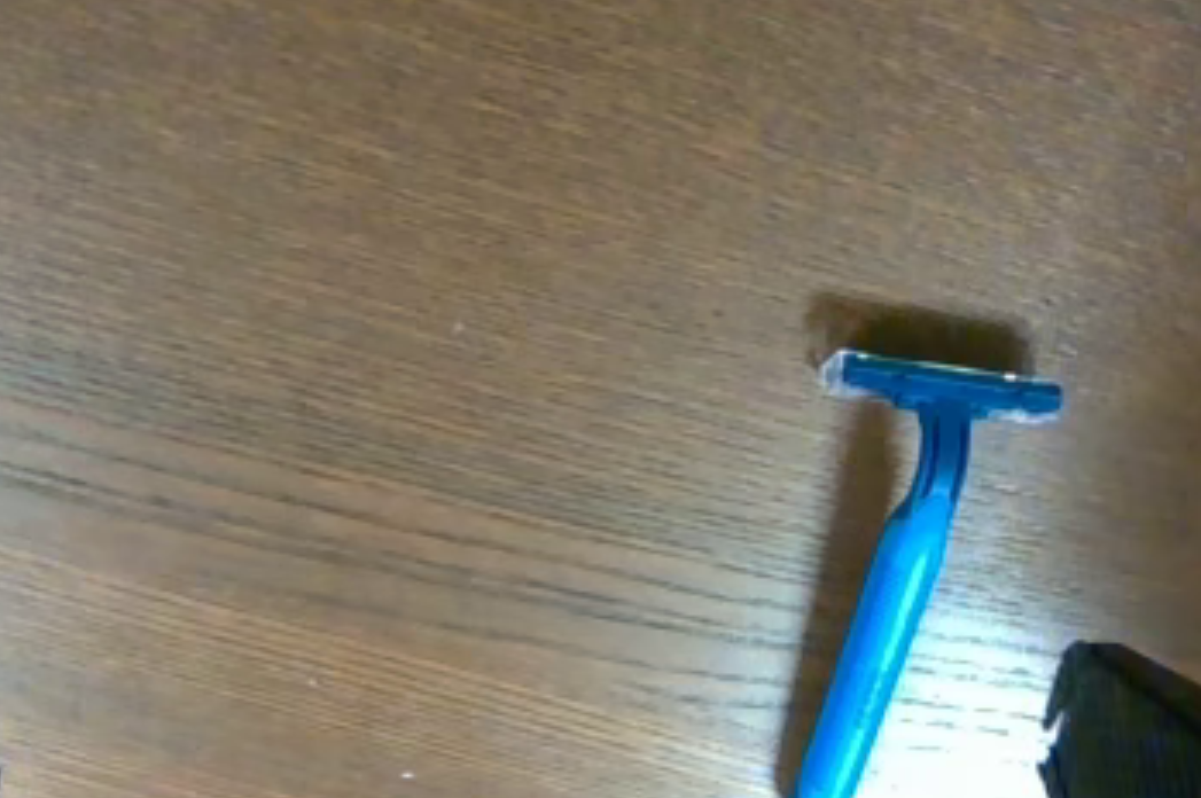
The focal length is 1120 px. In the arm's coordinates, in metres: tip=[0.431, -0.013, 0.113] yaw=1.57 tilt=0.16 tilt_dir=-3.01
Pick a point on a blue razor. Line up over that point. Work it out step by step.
Blue razor: at (958, 397)
Going straight down, the gripper lands at: (538, 301)
Offset right in the image ≈ 0.078 m
Offset up in the image ≈ -0.014 m
Image right, in the arm's axes = (cos(yaw), sin(yaw)) = (cos(1.57), sin(1.57)) = (0.001, 1.000)
Image up, in the arm's axes = (-sin(yaw), cos(yaw)) = (-1.000, 0.001)
Move = offset right × image right + offset up × image up = 0.078 × (0.001, 1.000) + (-0.014) × (-1.000, 0.001) = (0.014, 0.078) m
Goal = tip + move = (0.431, -0.013) + (0.014, 0.078) = (0.445, 0.065) m
Length of the move = √(0.014² + 0.078²) = 0.079 m
Lined up already (within 0.02 m)? 0.079 ≥ 0.02, so no
